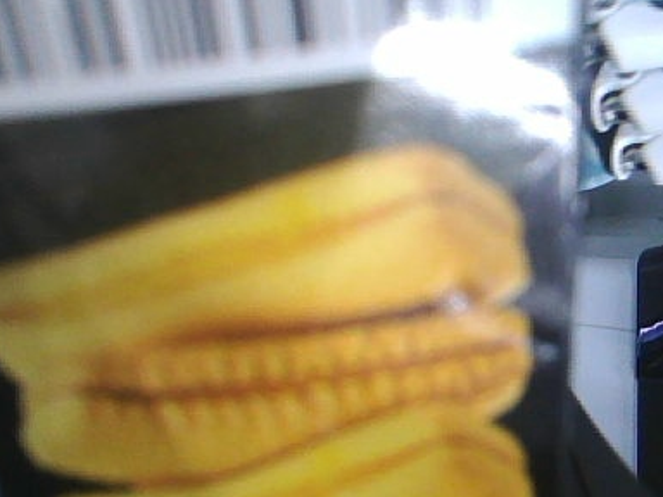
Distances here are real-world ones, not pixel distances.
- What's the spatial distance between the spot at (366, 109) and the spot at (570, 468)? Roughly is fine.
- The vector from the spot at (366, 109) to the spot at (570, 468) has a length of 0.04 metres.
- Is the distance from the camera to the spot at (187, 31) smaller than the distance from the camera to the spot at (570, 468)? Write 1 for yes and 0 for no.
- 1
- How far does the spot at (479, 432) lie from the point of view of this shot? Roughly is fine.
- Along the camera's viewing axis, the spot at (479, 432) is 0.06 metres out.
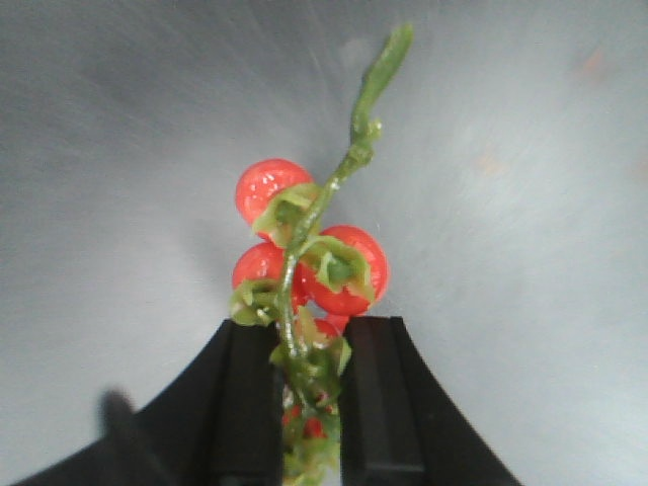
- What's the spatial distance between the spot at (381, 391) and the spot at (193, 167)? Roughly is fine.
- The vector from the spot at (381, 391) to the spot at (193, 167) has a length of 0.17 metres.
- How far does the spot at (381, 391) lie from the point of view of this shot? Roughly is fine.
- Along the camera's viewing axis, the spot at (381, 391) is 0.09 metres out.
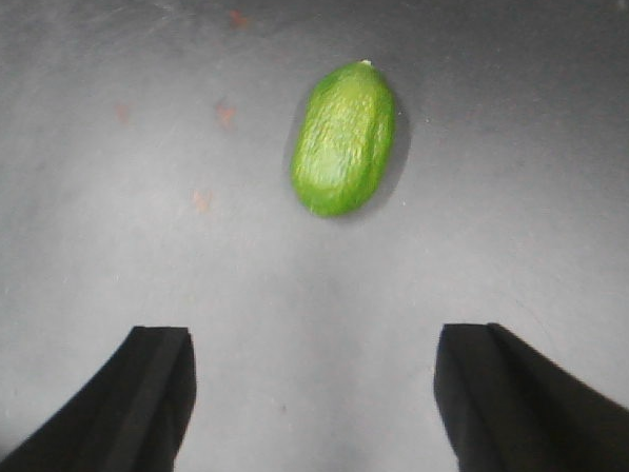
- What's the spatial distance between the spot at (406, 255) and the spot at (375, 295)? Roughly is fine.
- The vector from the spot at (406, 255) to the spot at (375, 295) has a length of 0.03 metres.
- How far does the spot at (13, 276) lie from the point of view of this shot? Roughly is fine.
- Along the camera's viewing axis, the spot at (13, 276) is 0.30 metres out.
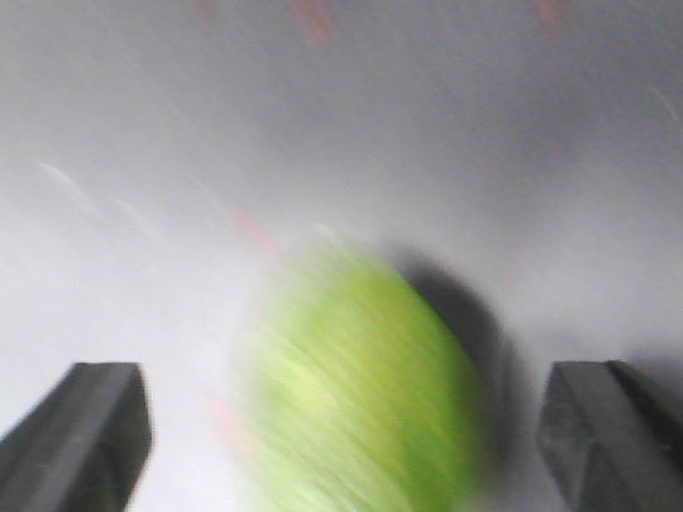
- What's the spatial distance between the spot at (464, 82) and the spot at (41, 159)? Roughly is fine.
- The vector from the spot at (464, 82) to the spot at (41, 159) has a length of 0.13 metres.
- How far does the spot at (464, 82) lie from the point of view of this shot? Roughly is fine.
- Along the camera's viewing axis, the spot at (464, 82) is 0.15 metres out.
